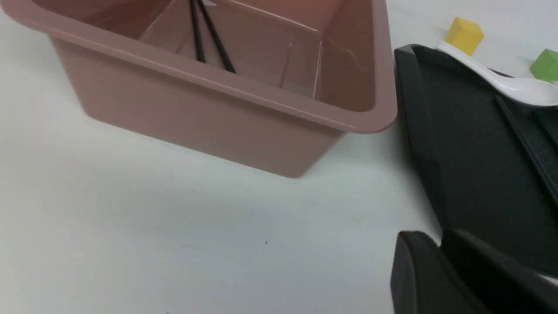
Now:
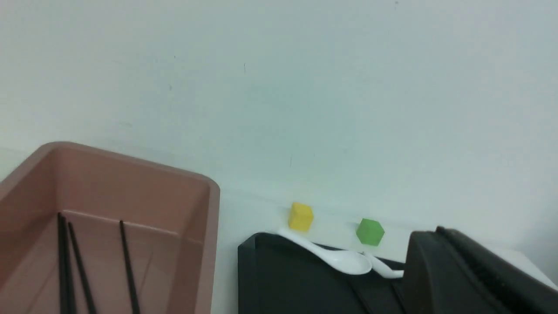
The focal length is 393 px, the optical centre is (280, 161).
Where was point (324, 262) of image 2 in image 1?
[494, 89]
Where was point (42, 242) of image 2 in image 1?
[170, 12]
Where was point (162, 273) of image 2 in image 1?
[305, 67]
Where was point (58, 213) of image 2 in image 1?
out of view
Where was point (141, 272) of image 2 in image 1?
[281, 61]
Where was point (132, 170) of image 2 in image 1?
out of view
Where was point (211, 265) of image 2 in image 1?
[387, 38]
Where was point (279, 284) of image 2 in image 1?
[442, 102]
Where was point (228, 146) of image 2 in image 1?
out of view
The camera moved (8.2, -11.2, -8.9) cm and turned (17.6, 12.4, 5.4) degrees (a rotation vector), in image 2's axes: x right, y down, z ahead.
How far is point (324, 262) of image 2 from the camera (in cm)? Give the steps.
Same point in image 1: (494, 89)
Lens distortion: small
Corrected for the turn = (494, 89) rotated by (-17.6, -12.4, -5.4) degrees = (390, 198)
Shift in x = 390 - 324 = 66 px
Pixels from centre = 390 - 280 = 110 px
Depth = (focal length * move right - pixels from centre * move ahead) / shift = (393 * 8.2 - 110 * (-8.9)) / 66 = (3222.6 - (-979)) / 66 = 4201.6 / 66 = 63.7 cm
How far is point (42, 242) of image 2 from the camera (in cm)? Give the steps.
Same point in image 1: (170, 12)
Lens distortion: small
Corrected for the turn = (170, 12) rotated by (-17.6, -12.4, -5.4) degrees = (72, 147)
Shift in y = 147 - 242 = -95 px
Pixels from centre = 147 - 161 = -14 px
Depth = (focal length * move down - pixels from centre * move ahead) / shift = (393 * (-11.2) - (-14) * (-8.9)) / (-95) = (-4401.6 - 124.6) / (-95) = -4526.2 / (-95) = 47.6 cm
